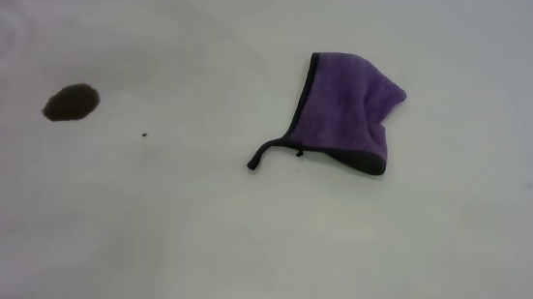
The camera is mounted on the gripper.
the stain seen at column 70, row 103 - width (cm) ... 5
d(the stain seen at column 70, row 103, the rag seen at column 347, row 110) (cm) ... 27
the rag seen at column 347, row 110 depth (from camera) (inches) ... 22
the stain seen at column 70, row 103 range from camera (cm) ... 58
